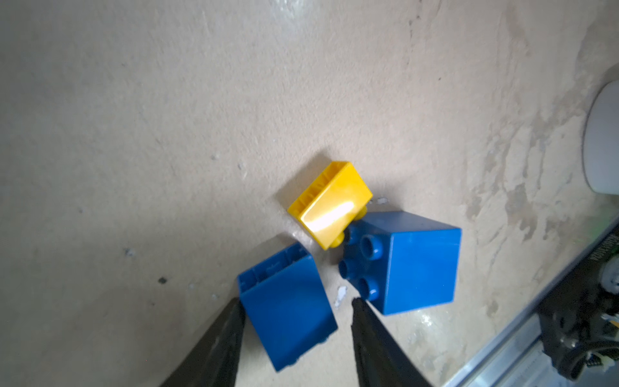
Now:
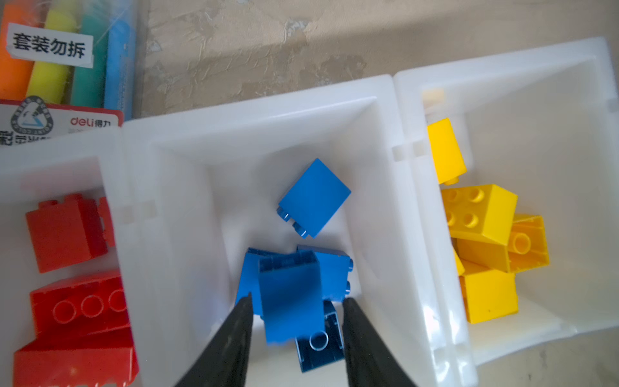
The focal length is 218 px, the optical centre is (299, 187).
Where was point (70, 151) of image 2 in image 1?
out of view
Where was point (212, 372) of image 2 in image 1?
on the gripper
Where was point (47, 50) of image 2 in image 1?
out of view
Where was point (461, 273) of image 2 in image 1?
out of view
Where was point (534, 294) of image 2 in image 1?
out of view
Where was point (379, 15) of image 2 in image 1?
out of view
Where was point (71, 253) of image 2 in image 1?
out of view
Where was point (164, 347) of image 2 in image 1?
out of view
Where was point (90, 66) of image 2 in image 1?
out of view
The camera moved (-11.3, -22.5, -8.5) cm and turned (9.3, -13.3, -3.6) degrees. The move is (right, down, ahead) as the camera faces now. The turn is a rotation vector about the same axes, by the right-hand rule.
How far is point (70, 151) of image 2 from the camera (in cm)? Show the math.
Same point in image 1: out of view, so can't triangulate
Depth by eye ≈ 8.7 cm
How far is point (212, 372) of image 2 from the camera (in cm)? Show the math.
Same point in image 1: it moves with the camera, so can't triangulate
Depth by eye ≈ 5.8 cm
